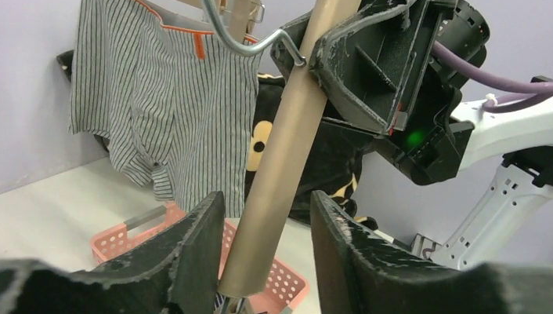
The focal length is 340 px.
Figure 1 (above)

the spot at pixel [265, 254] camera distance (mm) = 129
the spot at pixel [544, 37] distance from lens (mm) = 623
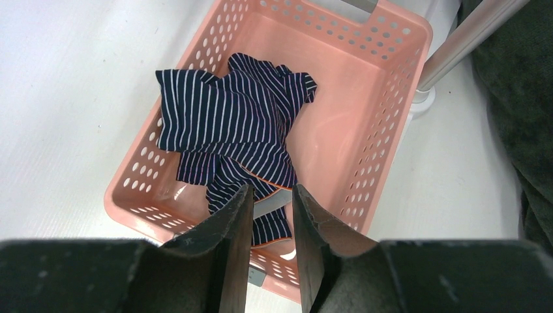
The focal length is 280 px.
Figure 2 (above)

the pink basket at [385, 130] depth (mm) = 280
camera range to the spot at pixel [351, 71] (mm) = 357
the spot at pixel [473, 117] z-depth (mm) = 364
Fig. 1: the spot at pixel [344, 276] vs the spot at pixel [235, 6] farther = spot at pixel [235, 6]
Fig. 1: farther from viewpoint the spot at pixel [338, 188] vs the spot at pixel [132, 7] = spot at pixel [338, 188]
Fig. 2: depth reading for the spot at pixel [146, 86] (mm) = 330
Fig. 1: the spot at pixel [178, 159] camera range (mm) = 469
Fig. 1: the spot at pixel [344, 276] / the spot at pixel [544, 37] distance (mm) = 774
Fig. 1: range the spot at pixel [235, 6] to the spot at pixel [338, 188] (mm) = 506
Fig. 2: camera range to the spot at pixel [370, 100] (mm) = 351
